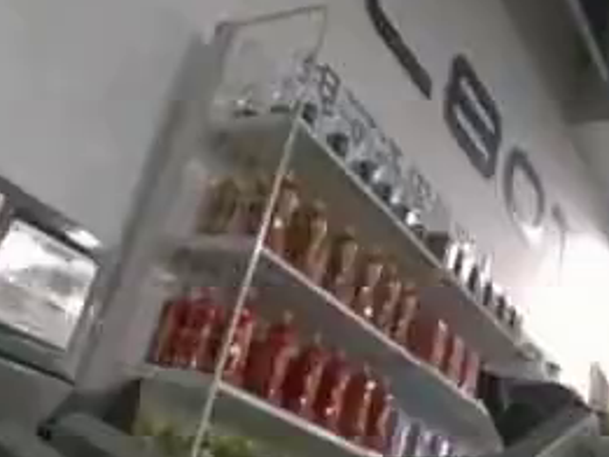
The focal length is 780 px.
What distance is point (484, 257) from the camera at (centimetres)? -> 356.0 cm
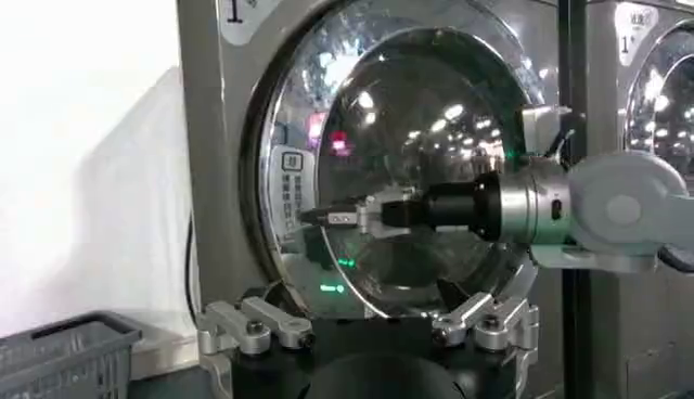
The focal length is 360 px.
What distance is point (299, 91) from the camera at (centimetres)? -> 42.3 cm
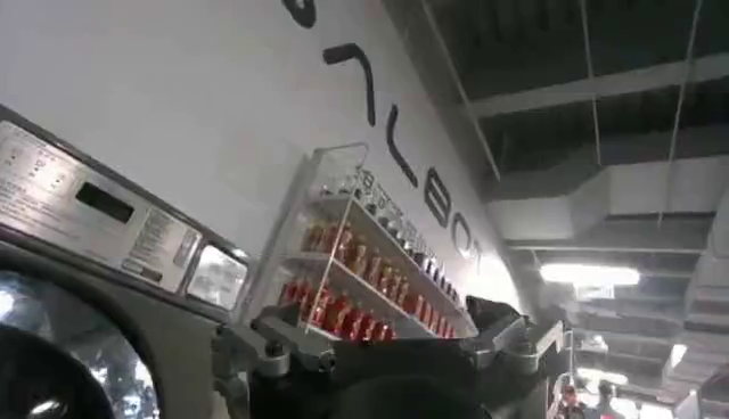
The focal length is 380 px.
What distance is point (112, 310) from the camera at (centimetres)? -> 53.1 cm
